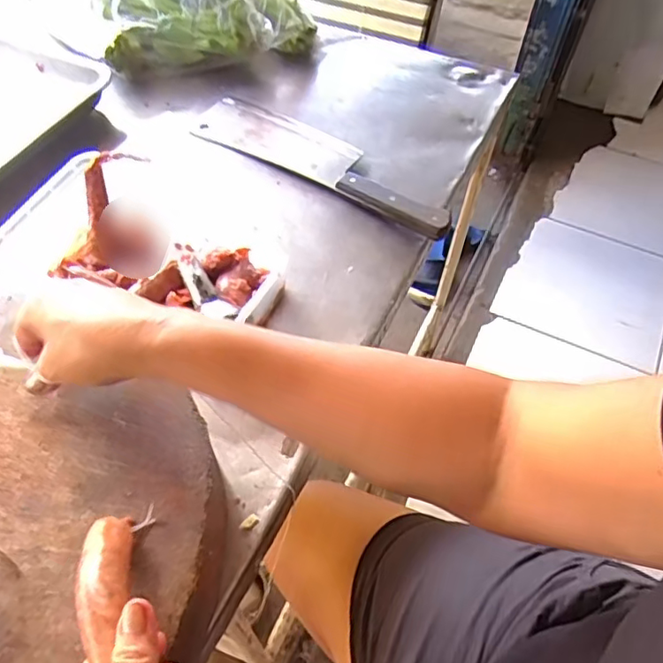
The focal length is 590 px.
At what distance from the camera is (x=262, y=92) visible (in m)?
0.85

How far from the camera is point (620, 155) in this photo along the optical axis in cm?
168.9

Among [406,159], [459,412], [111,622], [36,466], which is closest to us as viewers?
[111,622]

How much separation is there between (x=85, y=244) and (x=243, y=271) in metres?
0.17

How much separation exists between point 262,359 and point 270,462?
0.19m

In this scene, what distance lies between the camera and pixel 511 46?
196.1 centimetres

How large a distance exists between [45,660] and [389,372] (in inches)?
9.95

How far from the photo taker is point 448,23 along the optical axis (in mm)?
2009

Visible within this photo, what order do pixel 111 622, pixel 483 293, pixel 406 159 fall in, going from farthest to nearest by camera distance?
pixel 483 293, pixel 406 159, pixel 111 622

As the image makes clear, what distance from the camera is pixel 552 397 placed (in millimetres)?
324

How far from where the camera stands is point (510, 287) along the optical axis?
1.44 meters

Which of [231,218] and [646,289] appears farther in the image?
[646,289]

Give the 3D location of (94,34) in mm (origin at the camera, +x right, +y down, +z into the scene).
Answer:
(-322, -404, 791)

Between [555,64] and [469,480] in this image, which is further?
[555,64]

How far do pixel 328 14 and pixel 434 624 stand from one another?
4.505 feet

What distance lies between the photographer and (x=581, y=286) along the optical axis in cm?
146.0

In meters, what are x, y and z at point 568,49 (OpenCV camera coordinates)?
(0.609, -0.723, 1.514)

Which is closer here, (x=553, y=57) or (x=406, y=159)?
(x=406, y=159)

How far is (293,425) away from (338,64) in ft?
2.29

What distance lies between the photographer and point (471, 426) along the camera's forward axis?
343mm

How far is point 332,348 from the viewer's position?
349mm

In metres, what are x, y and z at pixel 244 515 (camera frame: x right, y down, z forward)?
(-0.070, 0.148, 0.473)

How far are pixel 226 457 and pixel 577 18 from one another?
1422mm
